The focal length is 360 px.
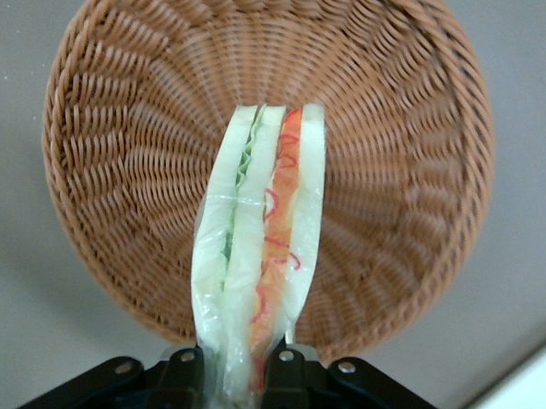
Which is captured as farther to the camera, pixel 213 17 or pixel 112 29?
pixel 213 17

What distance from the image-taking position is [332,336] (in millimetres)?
262

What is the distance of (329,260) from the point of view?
28.5cm

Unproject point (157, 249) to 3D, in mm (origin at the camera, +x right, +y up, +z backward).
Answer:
(-98, -38, -301)

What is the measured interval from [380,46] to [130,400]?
22.9 centimetres

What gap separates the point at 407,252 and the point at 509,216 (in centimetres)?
9.0

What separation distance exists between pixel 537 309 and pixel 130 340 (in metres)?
0.366

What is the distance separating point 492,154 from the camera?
20.5 centimetres

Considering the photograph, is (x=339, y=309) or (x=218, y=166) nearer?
(x=218, y=166)

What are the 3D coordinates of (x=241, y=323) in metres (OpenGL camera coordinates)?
(-0.011, -0.042, -0.125)

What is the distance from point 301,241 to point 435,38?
0.455 feet

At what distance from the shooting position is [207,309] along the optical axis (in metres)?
0.129

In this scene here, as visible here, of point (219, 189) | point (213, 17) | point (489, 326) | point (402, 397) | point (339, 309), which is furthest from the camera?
point (489, 326)

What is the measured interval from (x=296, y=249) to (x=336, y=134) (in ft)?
0.451

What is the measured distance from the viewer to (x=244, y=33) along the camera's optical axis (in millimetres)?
247

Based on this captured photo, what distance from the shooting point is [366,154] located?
10.06 inches

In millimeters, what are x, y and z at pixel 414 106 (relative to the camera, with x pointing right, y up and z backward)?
(93, 64, -235)

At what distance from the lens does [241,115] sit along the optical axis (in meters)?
0.187

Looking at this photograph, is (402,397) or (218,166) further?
(218,166)

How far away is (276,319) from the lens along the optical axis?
12.7 centimetres

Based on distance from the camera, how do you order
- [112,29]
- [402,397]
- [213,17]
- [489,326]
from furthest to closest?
1. [489,326]
2. [213,17]
3. [112,29]
4. [402,397]

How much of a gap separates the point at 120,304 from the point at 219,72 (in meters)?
0.189

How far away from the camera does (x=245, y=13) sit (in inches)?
9.56
